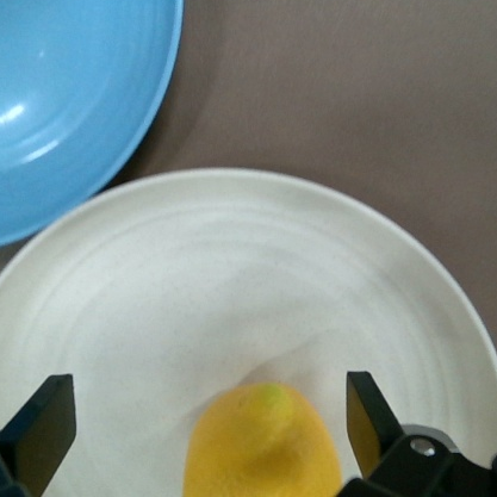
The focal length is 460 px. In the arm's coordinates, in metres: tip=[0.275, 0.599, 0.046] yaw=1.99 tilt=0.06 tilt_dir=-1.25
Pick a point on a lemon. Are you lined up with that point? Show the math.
Lemon: pixel (260, 442)
Going straight down, the gripper lands at: (222, 333)
Gap right in the picture ~ 0.018 m
Gap up in the picture ~ -0.024 m
Picture right, in the arm's axes = (cos(yaw), sin(yaw)) = (cos(1.99), sin(1.99)) = (-0.407, 0.913)
Picture up, in the arm's axes = (-sin(yaw), cos(yaw)) = (-0.913, -0.407)
Move = gap right * picture right + gap up * picture up = 0.018 * (-0.407, 0.913) + (-0.024) * (-0.913, -0.407) = (0.015, 0.026) m
Goal = tip + move = (0.275, 0.599) + (0.015, 0.026) = (0.290, 0.625) m
Distance to move = sqrt(0.015**2 + 0.026**2) = 0.030 m
Lined up (within 0.02 m)? 0.030 >= 0.02, so no
